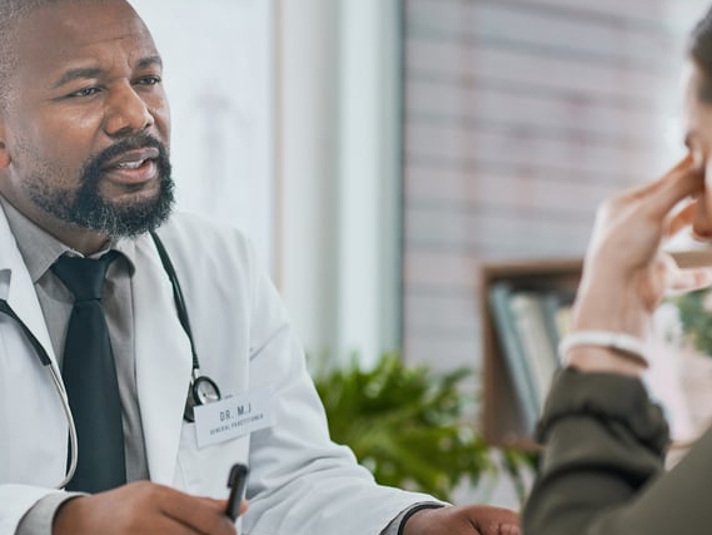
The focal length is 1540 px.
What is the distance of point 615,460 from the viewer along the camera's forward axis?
1.11m

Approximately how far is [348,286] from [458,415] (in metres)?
0.55

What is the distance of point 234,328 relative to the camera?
2.25 m

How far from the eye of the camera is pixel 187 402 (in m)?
2.08

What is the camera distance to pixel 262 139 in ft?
14.3

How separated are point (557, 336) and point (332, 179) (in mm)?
1015

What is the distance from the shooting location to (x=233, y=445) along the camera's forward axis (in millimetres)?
2138

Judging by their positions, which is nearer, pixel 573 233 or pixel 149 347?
pixel 149 347

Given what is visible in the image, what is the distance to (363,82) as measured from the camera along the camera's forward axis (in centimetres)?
454

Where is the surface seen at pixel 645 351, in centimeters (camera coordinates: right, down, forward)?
(22, 6, 120)

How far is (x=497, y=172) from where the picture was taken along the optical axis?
465 cm

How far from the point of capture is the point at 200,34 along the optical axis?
14.0ft

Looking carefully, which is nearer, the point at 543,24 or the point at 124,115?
the point at 124,115

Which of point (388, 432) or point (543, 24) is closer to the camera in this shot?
point (388, 432)

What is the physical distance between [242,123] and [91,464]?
2.41 meters

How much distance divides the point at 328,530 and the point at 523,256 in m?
2.77

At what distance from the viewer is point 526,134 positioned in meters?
4.66

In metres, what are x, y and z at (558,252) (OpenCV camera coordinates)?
(0.59, -0.04, 4.63)

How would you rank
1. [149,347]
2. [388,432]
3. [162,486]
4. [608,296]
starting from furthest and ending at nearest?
1. [388,432]
2. [149,347]
3. [162,486]
4. [608,296]

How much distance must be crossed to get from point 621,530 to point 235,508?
50cm

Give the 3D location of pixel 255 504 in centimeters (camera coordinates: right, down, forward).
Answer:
(-14, 33, 212)

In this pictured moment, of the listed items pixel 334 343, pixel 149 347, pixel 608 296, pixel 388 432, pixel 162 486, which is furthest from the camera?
pixel 334 343

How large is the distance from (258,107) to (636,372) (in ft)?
10.7
